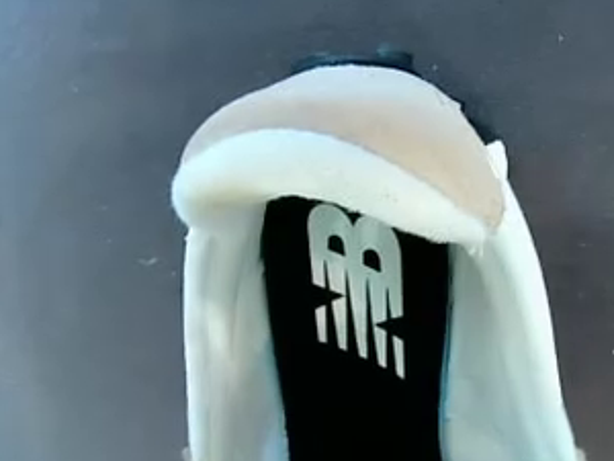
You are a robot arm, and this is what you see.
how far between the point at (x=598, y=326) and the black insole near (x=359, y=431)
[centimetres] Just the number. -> 10.9
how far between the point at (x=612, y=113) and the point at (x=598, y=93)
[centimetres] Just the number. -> 1.0
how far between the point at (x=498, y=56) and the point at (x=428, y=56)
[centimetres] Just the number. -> 2.8
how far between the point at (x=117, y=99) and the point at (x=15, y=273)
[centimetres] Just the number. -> 13.8
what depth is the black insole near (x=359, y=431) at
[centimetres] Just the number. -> 13.9
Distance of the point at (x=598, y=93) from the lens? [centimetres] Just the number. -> 14.2
